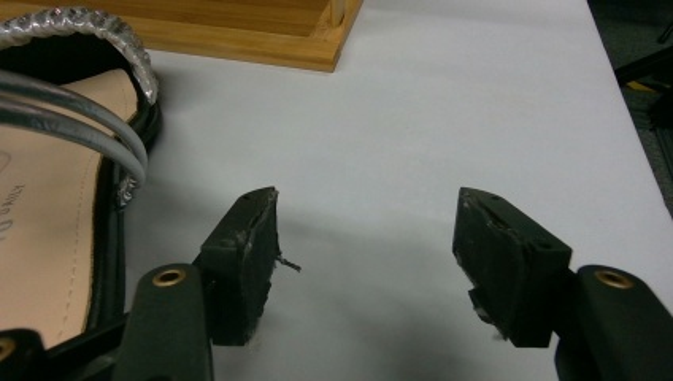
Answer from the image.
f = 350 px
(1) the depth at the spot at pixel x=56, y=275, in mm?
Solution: Around 85 millimeters.
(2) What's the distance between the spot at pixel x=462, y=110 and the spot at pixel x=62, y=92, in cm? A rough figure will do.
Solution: roughly 17 centimeters
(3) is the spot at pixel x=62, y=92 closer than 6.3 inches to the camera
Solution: yes
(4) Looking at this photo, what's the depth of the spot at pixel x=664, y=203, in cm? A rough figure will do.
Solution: The camera is 15 centimeters from the spot at pixel x=664, y=203.
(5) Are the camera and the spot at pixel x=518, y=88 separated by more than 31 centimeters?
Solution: no
